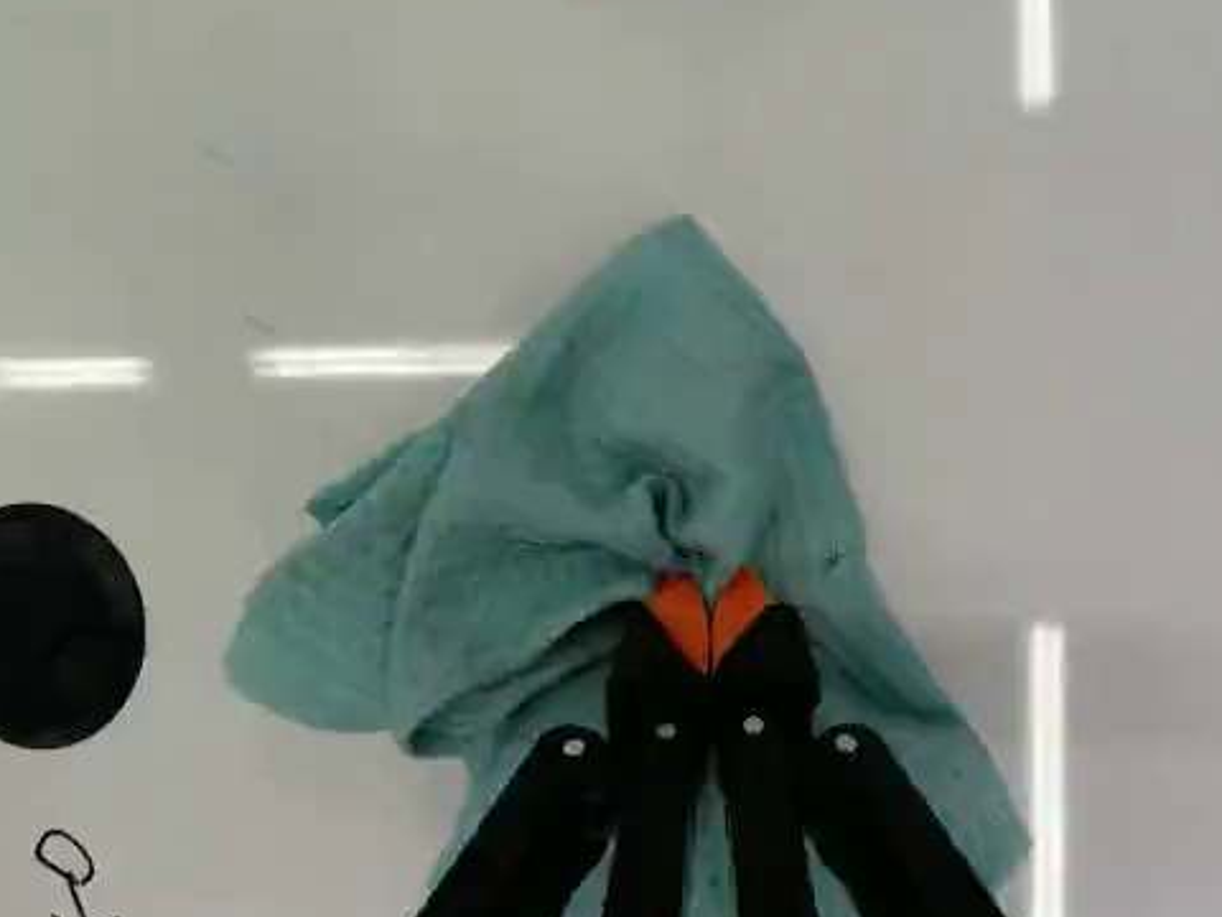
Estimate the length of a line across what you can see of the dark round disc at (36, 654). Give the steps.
Physical span ≈ 9.1 cm
Edges: (36, 503), (36, 747)
Span in the image = 747 − 503 = 244 px
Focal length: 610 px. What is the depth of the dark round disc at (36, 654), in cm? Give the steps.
Distance from the camera = focal length × physical span ÷ span in the image = 610 × 9.1 ÷ 244 = 22.8 cm
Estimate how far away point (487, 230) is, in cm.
21.3
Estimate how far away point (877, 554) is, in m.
0.21
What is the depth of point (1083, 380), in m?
0.21
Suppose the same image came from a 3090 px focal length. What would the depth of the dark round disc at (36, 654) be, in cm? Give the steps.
Distance from the camera = focal length × physical span ÷ span in the image = 3090 × 9.1 ÷ 244 = 115.2 cm
